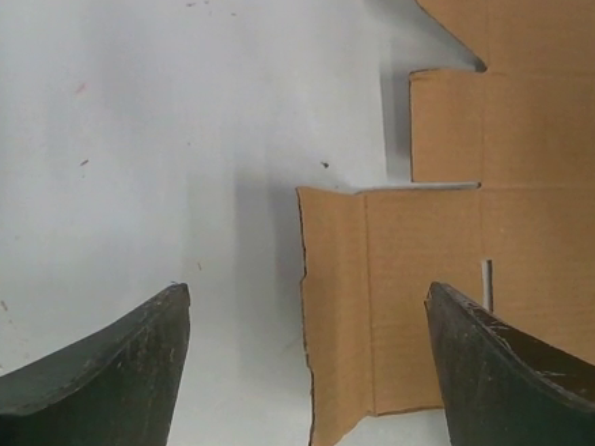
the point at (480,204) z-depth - 8.6 inches
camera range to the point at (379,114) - 8.4 inches
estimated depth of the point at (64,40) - 7.5 inches
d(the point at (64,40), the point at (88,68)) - 0.5 inches
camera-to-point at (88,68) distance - 7.6 inches
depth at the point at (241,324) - 7.9 inches
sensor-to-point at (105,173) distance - 7.6 inches
